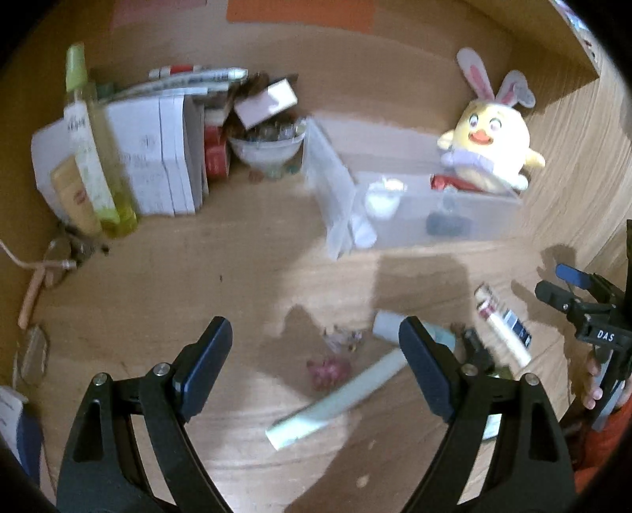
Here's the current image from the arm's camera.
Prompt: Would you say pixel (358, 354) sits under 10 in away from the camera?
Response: Yes

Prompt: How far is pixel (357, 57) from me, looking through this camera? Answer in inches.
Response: Approx. 10.7 in

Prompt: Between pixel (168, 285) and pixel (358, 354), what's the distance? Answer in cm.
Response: Approx. 16.8 cm

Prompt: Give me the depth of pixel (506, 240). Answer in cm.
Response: Approx. 28.8 cm

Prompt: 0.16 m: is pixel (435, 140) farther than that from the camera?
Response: Yes

